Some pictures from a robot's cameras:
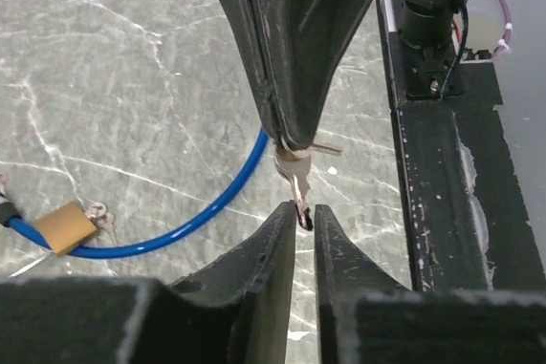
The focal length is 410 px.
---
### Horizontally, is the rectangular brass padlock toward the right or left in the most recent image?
left

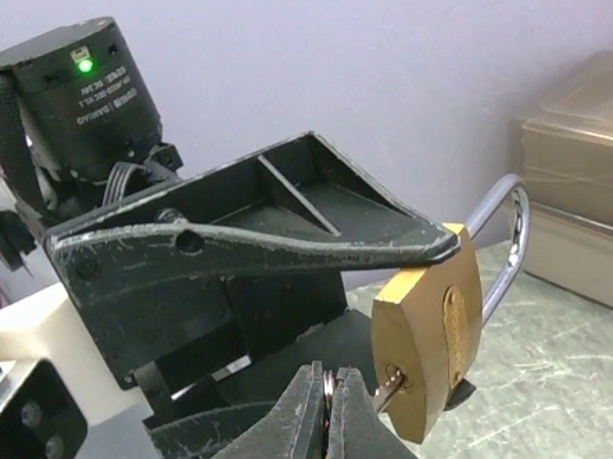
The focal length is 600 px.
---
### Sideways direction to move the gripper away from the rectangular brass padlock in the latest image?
left

